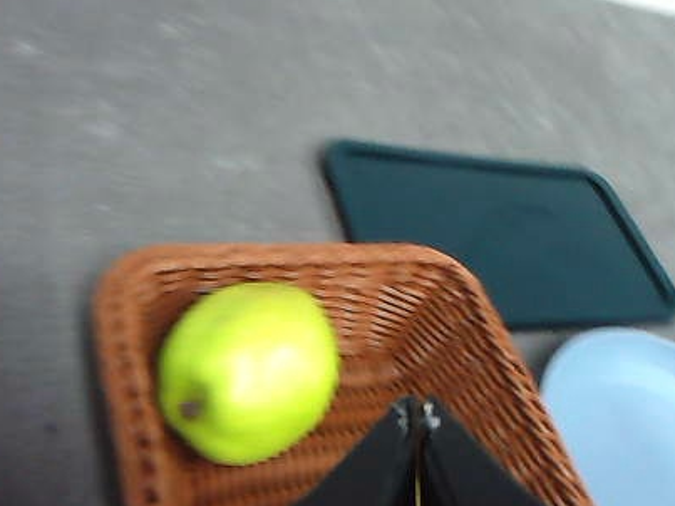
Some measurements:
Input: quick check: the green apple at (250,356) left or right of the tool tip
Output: left
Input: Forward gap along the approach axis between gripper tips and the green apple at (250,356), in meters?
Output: 0.151
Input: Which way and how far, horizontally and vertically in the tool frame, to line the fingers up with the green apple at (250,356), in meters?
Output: left 0.065, down 0.064
